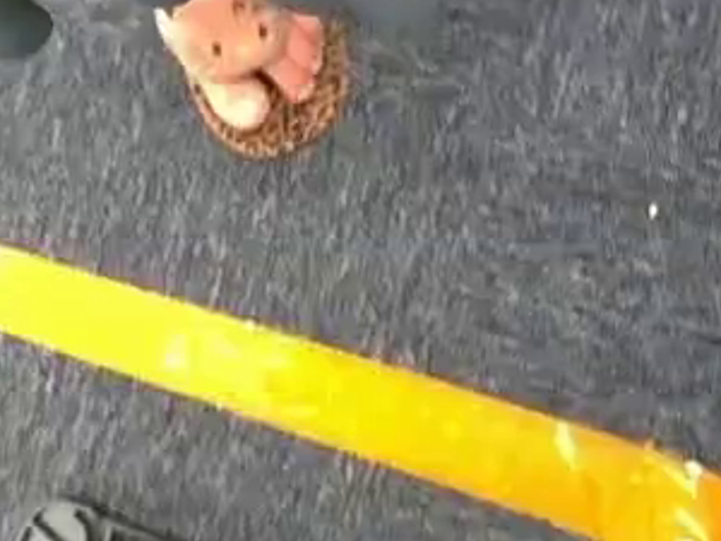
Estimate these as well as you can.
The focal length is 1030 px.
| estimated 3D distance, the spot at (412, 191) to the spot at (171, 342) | 18.7 centimeters |
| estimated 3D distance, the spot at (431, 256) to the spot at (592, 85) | 13.5 centimeters |
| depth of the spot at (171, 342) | 68.3 centimeters |
